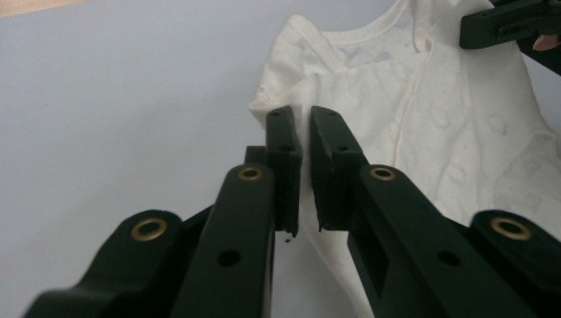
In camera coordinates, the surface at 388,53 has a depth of 189 mm.
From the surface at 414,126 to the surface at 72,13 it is 262 mm.
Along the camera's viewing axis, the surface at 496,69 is 197 mm out.
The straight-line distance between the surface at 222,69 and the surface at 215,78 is 13 mm.
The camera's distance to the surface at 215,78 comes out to 217 mm.
